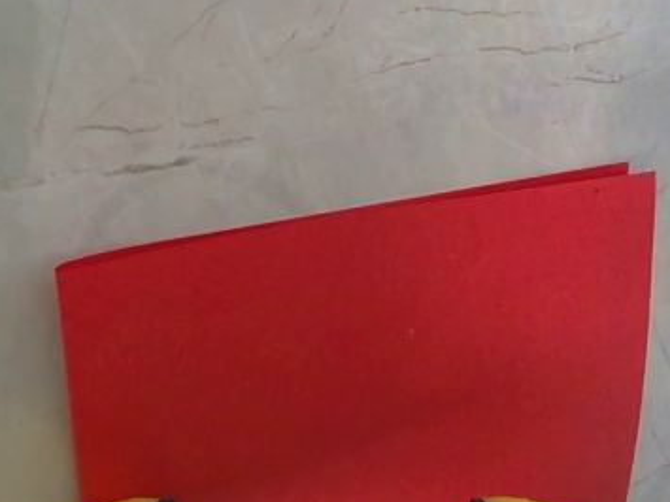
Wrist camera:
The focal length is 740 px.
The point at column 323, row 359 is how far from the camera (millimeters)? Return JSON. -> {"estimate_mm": 99}
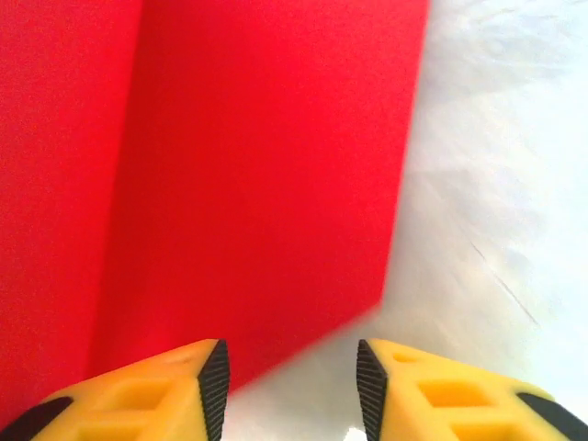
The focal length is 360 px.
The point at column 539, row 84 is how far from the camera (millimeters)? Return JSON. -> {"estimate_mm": 83}
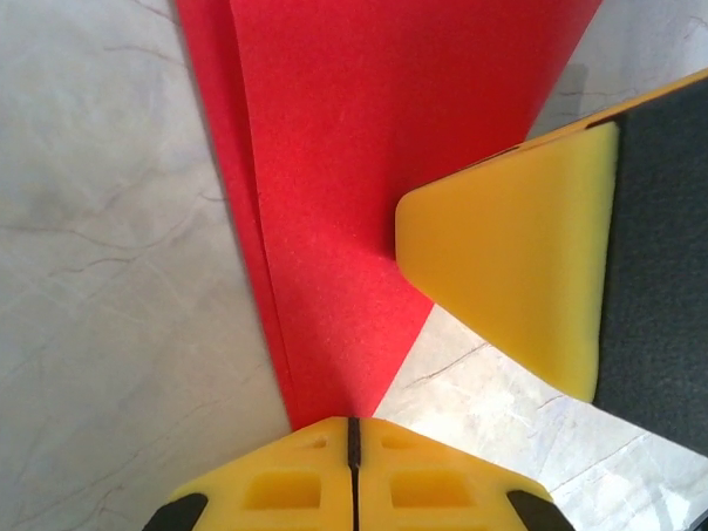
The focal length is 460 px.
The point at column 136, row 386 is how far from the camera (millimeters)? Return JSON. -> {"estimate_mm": 69}
